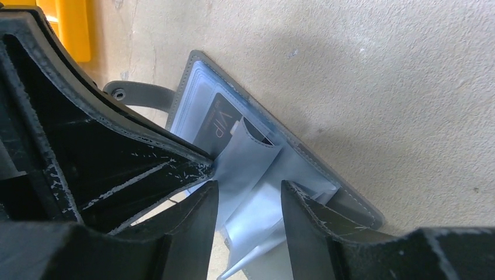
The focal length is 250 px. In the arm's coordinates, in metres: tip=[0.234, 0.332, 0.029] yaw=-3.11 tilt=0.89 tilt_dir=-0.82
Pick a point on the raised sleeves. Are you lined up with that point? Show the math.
Raised sleeves: at (251, 157)
Going straight down, the gripper lands at: (261, 182)
Gap right in the picture ≈ -0.002 m
Gap up in the picture ≈ 0.017 m
Picture right, in the arm's axes = (cos(yaw), sin(yaw)) = (cos(-3.11), sin(-3.11)) = (-1.000, -0.032)
Picture up, in the arm's axes = (-sin(yaw), cos(yaw)) = (0.032, -1.000)
Move = gap right × picture right + gap up × picture up = -0.002 × (-1.000, -0.032) + 0.017 × (0.032, -1.000) = (0.003, -0.017) m
Target = tip + move = (0.234, 0.332) + (0.003, -0.017) = (0.237, 0.315) m
Distance to move = √(0.003² + (-0.017)²) = 0.017 m
Lined up (within 0.02 m)? 0.017 < 0.02, so yes
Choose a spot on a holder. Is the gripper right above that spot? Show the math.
Holder: at (350, 201)
Going straight down, the gripper lands at: (261, 182)
Gap right in the picture ≈ 0.052 m
Gap up in the picture ≈ -0.001 m
Picture right, in the arm's axes = (cos(yaw), sin(yaw)) = (cos(-3.11), sin(-3.11)) = (-1.000, -0.032)
Picture up, in the arm's axes = (-sin(yaw), cos(yaw)) = (0.032, -1.000)
Move = gap right × picture right + gap up × picture up = 0.052 × (-1.000, -0.032) + (-0.001) × (0.032, -1.000) = (-0.052, -0.001) m
Target = tip + move = (0.234, 0.332) + (-0.052, -0.001) = (0.182, 0.331) m
Distance to move = √((-0.052)² + (-0.001)²) = 0.052 m
Lined up (within 0.02 m)? 0.052 ≥ 0.02, so no
